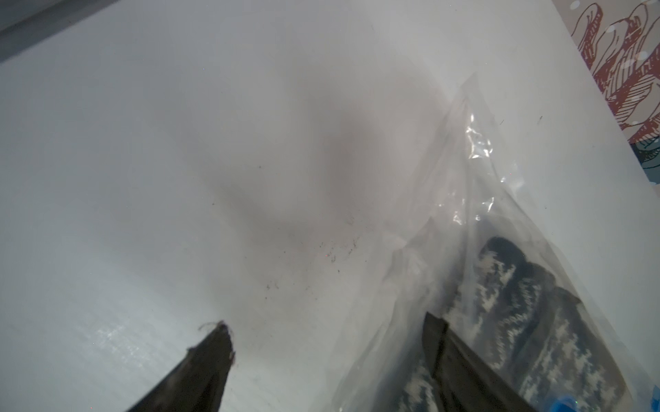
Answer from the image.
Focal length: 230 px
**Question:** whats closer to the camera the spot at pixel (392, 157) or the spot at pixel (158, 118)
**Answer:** spot at pixel (158, 118)

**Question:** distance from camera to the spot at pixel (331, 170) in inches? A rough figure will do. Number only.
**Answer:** 7

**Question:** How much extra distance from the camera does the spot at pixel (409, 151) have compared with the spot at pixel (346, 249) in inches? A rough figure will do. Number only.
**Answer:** 1

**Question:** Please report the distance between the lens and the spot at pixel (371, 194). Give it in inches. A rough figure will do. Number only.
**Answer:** 7

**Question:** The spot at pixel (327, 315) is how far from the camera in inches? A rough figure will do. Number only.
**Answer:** 6

